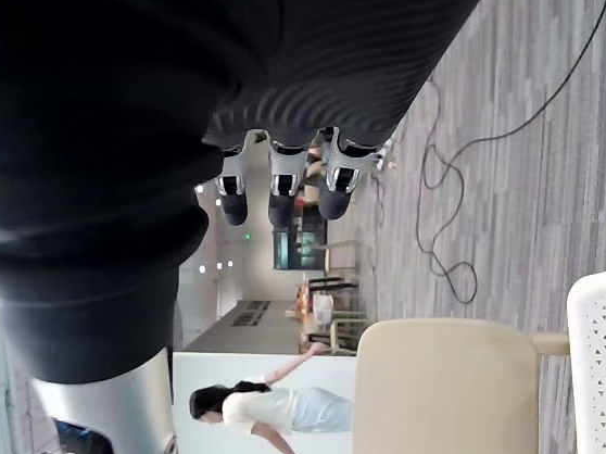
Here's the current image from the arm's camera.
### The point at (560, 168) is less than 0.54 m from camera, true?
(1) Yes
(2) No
(2) No

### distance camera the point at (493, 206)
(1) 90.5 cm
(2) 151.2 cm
(2) 151.2 cm

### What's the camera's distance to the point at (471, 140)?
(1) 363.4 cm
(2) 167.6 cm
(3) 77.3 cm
(2) 167.6 cm

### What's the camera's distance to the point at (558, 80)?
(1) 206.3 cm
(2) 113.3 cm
(2) 113.3 cm

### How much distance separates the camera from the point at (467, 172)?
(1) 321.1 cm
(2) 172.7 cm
(2) 172.7 cm

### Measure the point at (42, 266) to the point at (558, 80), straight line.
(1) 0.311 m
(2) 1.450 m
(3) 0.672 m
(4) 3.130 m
(2) 1.450 m

